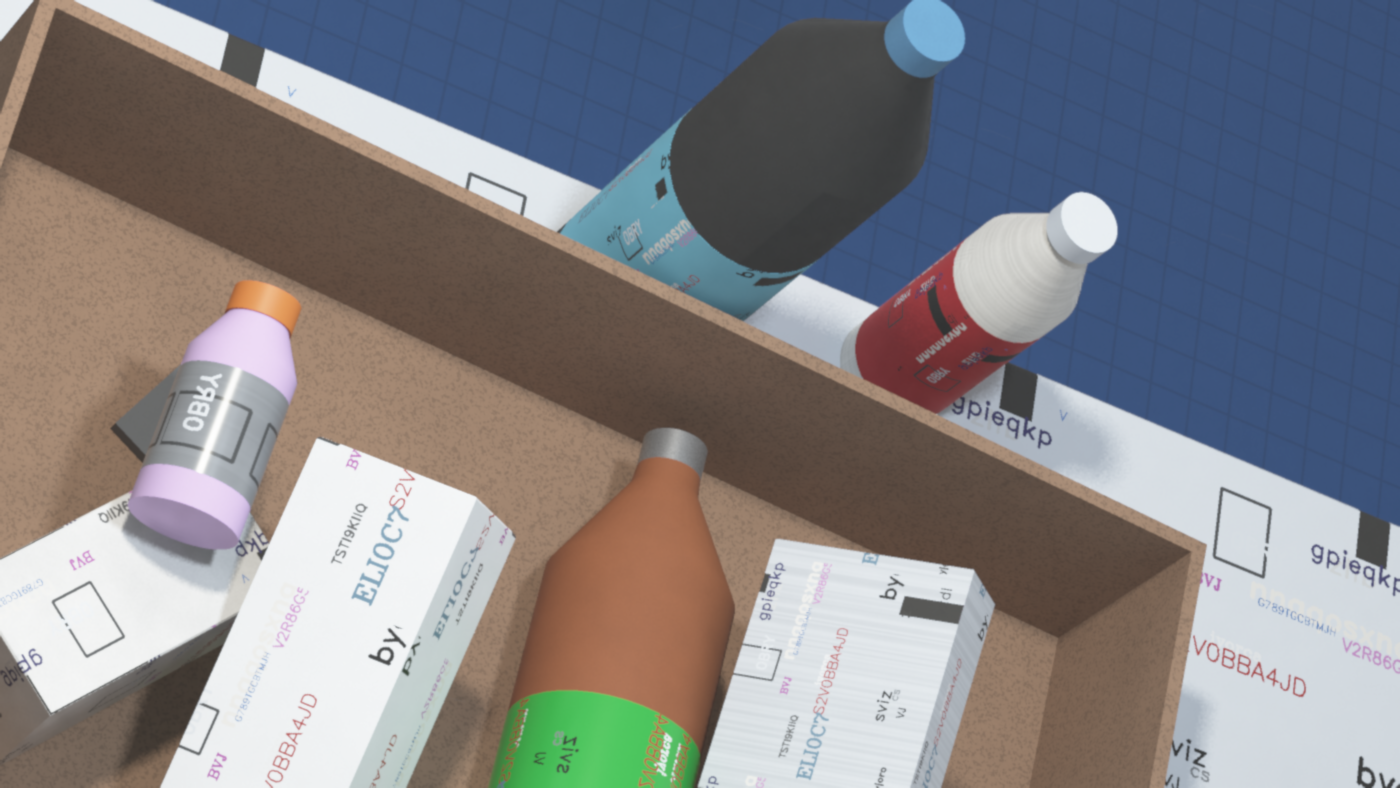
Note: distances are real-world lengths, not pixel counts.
Straight-line distance, the spot at pixel (x=943, y=98) to the spot at pixel (x=1149, y=588): 1.43 m.
Straight-line distance, the bottle seen at (x=980, y=303) to the spot at pixel (x=973, y=510): 0.10 m.
Straight-line distance, the spot at pixel (x=853, y=244) to the spot at pixel (x=348, y=354): 1.39 m.
Straight-line distance, the spot at pixel (x=493, y=323) to the spot at pixel (x=19, y=650): 0.32 m.
